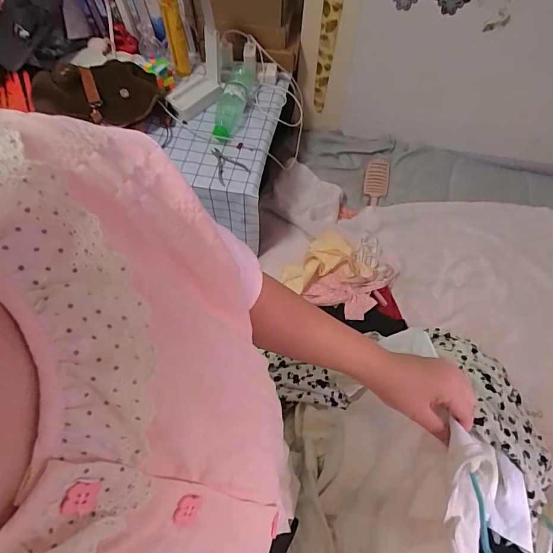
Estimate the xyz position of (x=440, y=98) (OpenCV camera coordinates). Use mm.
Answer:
(488, -529, 1141)

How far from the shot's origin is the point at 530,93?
3.508 feet

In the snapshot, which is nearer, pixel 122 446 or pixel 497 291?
pixel 122 446

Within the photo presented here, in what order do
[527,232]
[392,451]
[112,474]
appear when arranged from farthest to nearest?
[527,232] → [392,451] → [112,474]

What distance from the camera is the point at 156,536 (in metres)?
0.200

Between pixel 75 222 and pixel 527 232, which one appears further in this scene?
pixel 527 232

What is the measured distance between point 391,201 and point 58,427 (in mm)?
1119

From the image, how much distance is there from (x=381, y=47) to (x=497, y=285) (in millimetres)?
711

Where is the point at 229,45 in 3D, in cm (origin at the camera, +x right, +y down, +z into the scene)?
(-11.4, -56.6, 94.0)

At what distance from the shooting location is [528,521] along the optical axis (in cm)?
61.1

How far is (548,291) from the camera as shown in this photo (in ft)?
3.271

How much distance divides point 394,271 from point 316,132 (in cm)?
48.6

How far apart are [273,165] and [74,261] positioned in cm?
94.9

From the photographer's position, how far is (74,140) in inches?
8.13

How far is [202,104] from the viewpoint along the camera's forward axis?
3.064ft

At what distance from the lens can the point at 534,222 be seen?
106.7cm

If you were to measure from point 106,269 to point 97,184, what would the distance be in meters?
0.048

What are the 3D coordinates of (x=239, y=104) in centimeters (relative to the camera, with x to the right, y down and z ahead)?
(-8.9, -41.6, 93.1)

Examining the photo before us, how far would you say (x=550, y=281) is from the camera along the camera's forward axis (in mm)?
1005

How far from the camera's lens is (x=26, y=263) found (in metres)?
0.176

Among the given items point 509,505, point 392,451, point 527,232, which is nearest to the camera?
point 392,451

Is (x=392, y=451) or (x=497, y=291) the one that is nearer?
(x=392, y=451)

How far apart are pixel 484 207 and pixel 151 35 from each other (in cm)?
100.6
